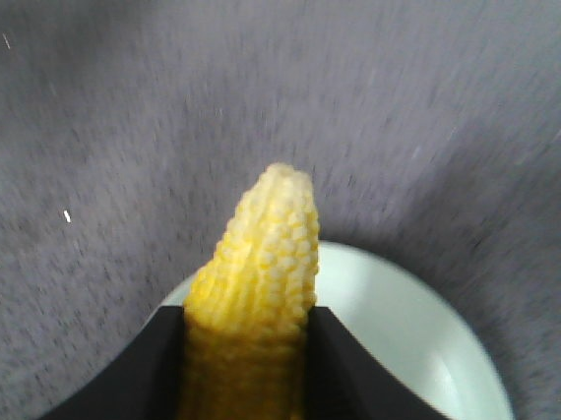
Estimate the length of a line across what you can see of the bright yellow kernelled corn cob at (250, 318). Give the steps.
Actual size ≈ 2.7 cm
Edges: (185, 317), (306, 320)
Size in the image = √((306 - 185)² + (320 - 317)²) = 121 px
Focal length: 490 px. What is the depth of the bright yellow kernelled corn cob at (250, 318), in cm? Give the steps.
Distance = focal length × actual size / size in the image = 490 × 2.7 / 121 = 10.9 cm
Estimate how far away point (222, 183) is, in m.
0.307
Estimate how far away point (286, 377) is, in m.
0.084
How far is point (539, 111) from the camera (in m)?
0.297
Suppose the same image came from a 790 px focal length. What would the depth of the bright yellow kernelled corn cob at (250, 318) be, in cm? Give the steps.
Distance = focal length × actual size / size in the image = 790 × 2.7 / 121 = 17.6 cm
